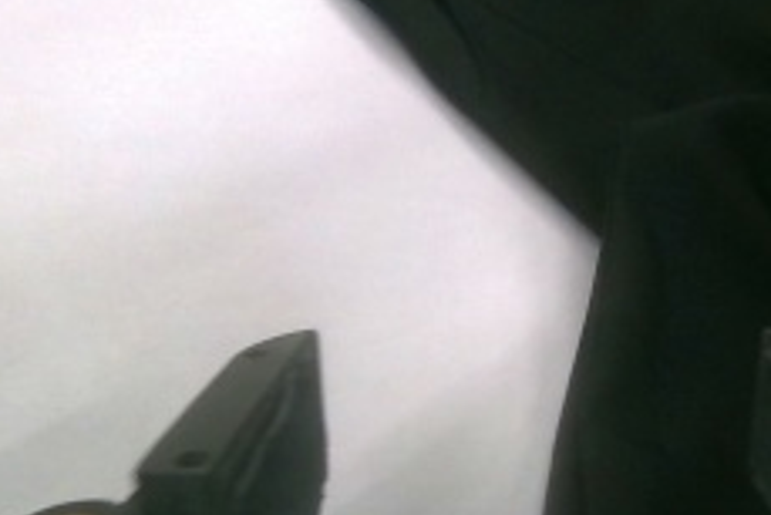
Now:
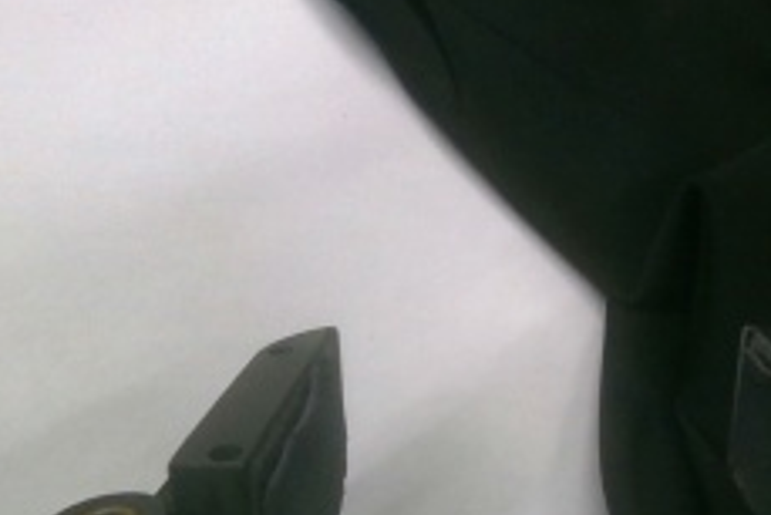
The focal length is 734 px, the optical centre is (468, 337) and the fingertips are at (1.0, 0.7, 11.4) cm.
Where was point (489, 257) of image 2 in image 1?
[499, 250]
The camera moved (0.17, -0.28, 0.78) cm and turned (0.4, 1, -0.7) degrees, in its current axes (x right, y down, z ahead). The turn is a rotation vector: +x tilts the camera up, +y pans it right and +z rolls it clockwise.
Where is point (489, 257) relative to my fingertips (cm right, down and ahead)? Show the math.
Match in image 1: (499, 250)
Lens distortion: small
Without the rotation = (499, 250) rotated by (-0.4, -1, 0.7) degrees = (487, 256)
Parallax in x = 487 − 489 = -2 px, too small to triangulate
Estimated depth ≈ 16.4 cm
Right of the camera = (x − centre x) × depth / focal length = (489 − 468) × 16.4 / 734 = 0.5 cm
Down from the camera = (y − centre y) × depth / focal length = (257 − 337) × 16.4 / 734 = -1.8 cm
From the fingertips = (right, down, depth) − fingertips = (0.5, -1.8, 16.4) − (1.0, 0.7, 11.4) = (-0.5, -2.5, 5.0) cm
If I closed now, would that point be between the fingertips? no
